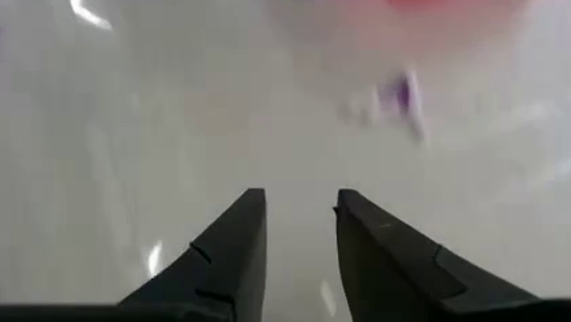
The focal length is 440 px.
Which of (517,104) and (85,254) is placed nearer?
(85,254)

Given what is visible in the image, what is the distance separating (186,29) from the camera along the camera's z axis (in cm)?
32.4

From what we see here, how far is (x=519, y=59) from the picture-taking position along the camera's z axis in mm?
351

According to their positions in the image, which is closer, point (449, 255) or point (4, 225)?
point (449, 255)

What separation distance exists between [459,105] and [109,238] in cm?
26.3

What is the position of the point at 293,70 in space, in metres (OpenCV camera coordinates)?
(0.006, -0.067, 0.325)

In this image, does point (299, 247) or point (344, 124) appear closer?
point (299, 247)

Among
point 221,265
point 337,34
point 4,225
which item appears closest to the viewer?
point 221,265

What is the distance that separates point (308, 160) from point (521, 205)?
153mm

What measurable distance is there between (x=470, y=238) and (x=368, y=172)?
0.266 ft

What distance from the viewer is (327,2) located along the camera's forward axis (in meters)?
0.34

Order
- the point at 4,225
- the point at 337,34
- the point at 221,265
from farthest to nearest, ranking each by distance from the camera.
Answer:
the point at 337,34 → the point at 4,225 → the point at 221,265

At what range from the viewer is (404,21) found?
0.35 m

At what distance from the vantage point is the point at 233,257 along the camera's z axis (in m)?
0.07

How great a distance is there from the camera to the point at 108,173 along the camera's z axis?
0.948 ft

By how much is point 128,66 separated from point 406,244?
280 millimetres

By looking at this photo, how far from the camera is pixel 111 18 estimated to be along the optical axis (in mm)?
319

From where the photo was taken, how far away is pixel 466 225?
309 mm

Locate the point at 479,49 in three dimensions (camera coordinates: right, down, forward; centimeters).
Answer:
(15.1, -8.7, 34.9)

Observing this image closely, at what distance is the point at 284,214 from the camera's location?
29.6 centimetres

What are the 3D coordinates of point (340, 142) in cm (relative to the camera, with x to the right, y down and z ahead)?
(3.8, -1.3, 31.4)

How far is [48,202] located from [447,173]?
0.883 feet
